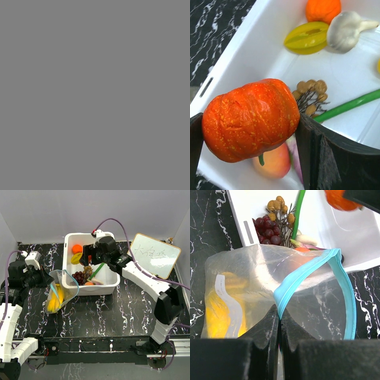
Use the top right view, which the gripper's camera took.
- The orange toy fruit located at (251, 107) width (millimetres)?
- 45 mm.
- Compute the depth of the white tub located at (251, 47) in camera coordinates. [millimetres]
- 303 mm.
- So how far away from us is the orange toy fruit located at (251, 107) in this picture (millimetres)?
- 103 mm.
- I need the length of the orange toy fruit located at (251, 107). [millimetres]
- 66 mm.
